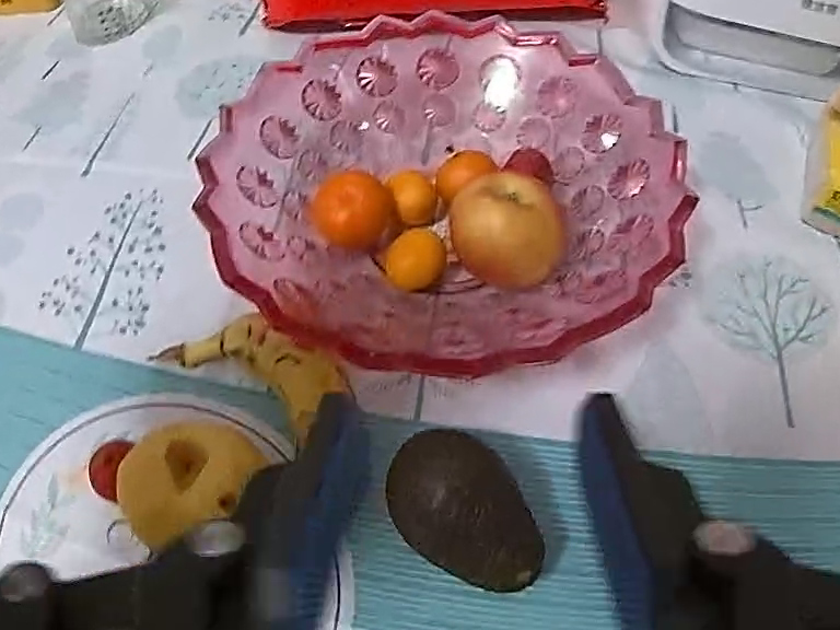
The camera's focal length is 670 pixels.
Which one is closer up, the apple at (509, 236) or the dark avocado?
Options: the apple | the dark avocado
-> the dark avocado
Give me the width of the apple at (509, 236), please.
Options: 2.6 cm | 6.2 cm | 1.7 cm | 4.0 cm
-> 6.2 cm
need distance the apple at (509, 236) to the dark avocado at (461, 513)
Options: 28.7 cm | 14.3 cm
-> 14.3 cm
